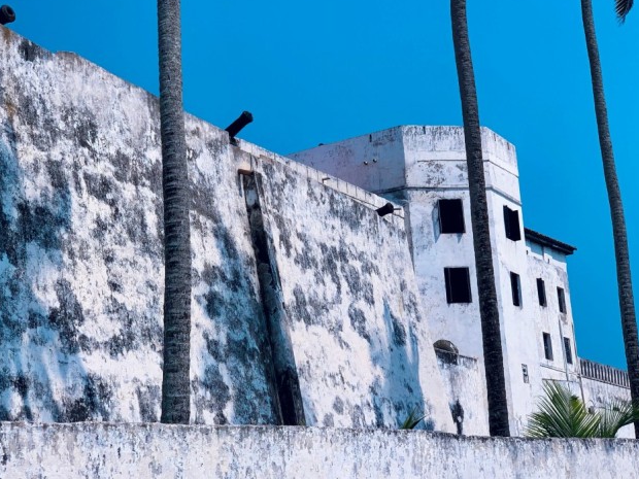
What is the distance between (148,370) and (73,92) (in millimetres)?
4219

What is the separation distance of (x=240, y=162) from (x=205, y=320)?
3827 mm

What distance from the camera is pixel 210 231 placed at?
644 inches

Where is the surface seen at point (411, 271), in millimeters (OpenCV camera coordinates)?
(2093, 725, 22947)

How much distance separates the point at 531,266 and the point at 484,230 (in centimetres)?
2027

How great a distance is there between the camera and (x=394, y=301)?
2151 cm

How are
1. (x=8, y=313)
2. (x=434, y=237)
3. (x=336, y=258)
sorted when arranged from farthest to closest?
1. (x=434, y=237)
2. (x=336, y=258)
3. (x=8, y=313)

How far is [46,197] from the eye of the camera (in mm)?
13196

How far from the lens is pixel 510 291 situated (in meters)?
30.0

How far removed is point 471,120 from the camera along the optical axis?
14901mm

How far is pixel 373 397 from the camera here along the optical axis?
18.7 meters

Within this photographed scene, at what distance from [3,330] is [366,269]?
10180 mm

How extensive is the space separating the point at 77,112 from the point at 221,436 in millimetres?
8342

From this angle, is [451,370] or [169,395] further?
[451,370]

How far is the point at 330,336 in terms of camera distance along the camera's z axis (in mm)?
18067

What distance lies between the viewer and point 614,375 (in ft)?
127

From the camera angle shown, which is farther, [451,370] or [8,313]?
[451,370]

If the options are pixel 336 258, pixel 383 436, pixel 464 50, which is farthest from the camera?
pixel 336 258

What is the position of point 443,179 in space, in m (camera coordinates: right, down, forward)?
(3.56, -1.72, 29.00)

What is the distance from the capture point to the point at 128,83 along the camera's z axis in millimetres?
15642

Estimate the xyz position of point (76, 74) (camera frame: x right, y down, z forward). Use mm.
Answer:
(-3575, -2430, 14667)

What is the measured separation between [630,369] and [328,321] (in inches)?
205

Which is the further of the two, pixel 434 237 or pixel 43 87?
pixel 434 237
